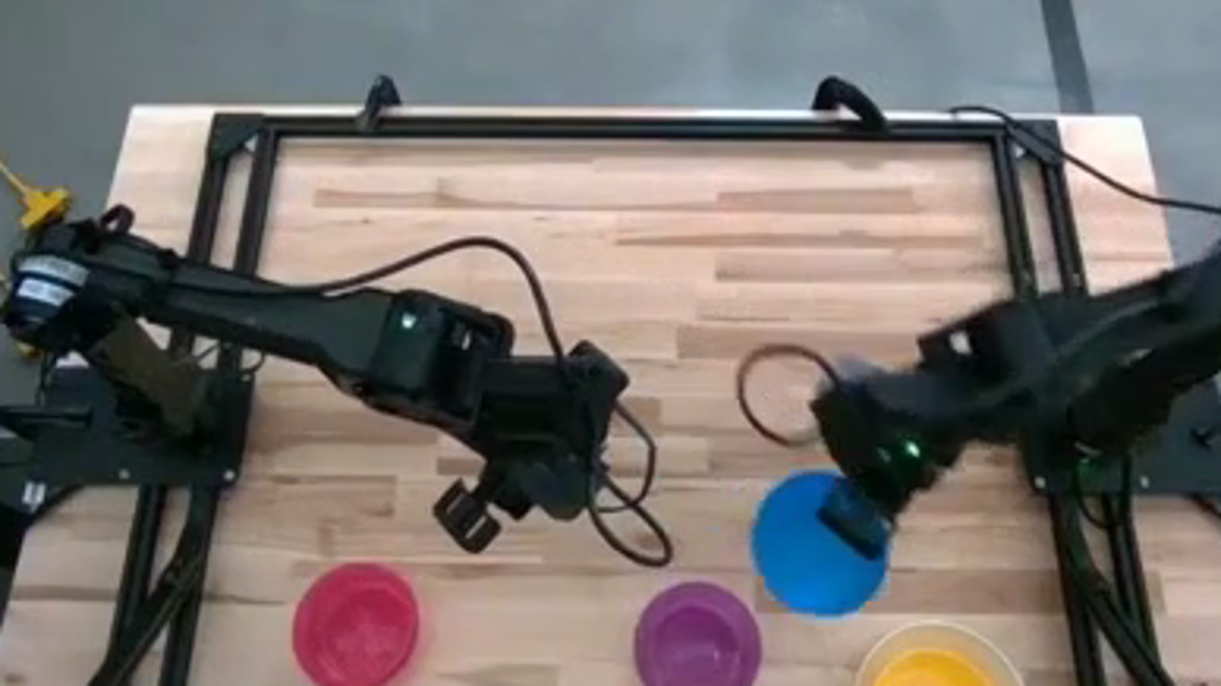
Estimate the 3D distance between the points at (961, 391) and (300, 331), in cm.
42.9
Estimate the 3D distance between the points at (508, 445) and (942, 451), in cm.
31.5
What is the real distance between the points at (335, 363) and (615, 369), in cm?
23.0
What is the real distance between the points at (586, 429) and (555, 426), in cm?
2.7
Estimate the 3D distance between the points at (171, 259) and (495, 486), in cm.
29.0
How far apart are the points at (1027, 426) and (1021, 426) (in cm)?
0.4
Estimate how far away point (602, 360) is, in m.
0.776
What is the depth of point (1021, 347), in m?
0.638
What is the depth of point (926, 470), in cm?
75.4
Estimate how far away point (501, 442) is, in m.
0.718
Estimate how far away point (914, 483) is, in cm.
76.8
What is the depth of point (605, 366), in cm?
77.2
